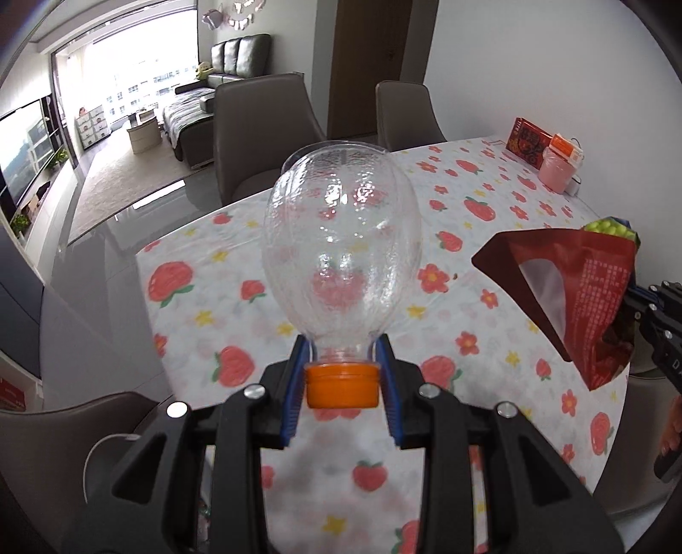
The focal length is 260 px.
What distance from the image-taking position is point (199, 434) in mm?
61

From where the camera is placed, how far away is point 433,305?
332mm

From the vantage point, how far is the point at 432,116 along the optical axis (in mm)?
1045

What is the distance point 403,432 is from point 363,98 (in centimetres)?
275.6

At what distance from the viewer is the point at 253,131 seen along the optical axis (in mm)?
853

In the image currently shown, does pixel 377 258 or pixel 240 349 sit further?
pixel 240 349

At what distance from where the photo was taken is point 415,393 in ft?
0.250

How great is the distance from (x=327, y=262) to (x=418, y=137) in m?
1.167

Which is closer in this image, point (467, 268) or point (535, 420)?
point (535, 420)

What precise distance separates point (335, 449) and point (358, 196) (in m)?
0.231

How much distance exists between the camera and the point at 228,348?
27.0 centimetres

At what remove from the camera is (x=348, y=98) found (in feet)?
6.672

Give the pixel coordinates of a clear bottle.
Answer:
(341, 239)

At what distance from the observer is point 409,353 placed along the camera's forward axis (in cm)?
28.7

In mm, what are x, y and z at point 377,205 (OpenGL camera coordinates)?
(14, 29, -101)

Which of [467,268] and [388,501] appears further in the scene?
[467,268]

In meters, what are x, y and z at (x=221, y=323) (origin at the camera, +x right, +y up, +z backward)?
(-0.146, -0.055, -0.288)

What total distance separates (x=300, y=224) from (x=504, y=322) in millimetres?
343
